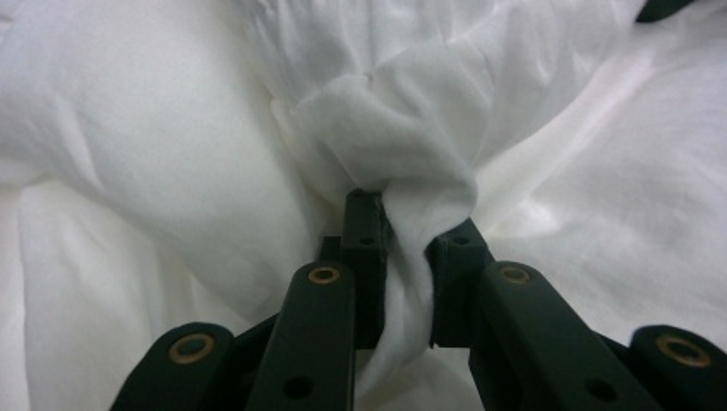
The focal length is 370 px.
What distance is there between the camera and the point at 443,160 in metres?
0.094

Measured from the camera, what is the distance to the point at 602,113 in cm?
16.5
